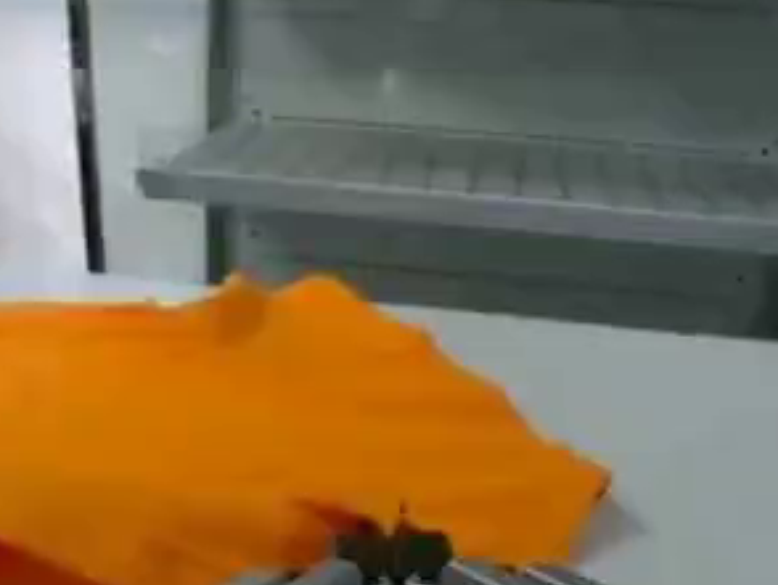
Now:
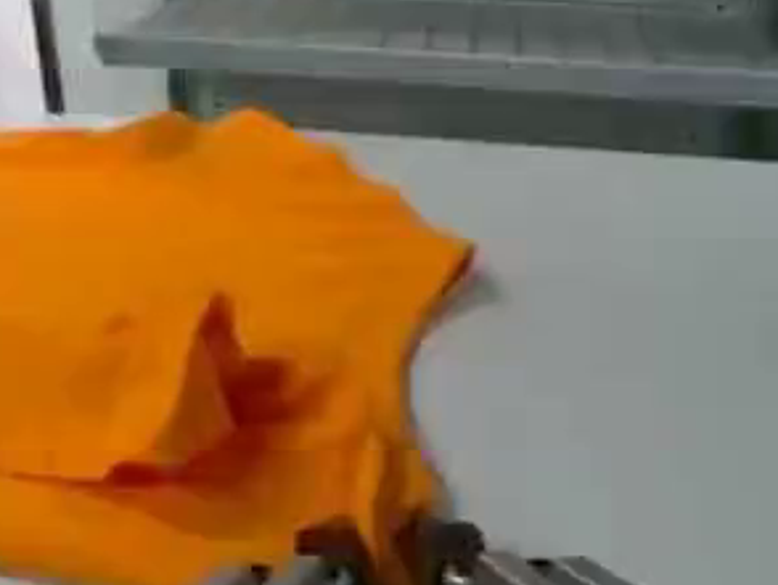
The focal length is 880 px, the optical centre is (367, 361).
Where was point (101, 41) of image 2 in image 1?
[144, 175]
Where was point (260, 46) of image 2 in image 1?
[302, 184]
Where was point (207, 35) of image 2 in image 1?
[249, 172]
